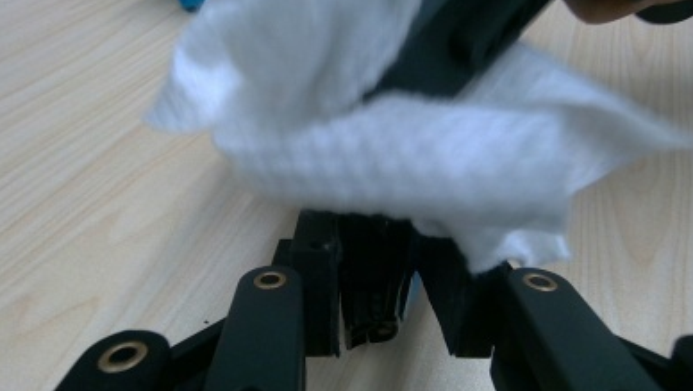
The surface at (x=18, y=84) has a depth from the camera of 8.1 in.
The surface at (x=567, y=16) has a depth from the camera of 10.4 in.
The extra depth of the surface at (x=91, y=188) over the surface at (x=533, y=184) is 4.0 in.
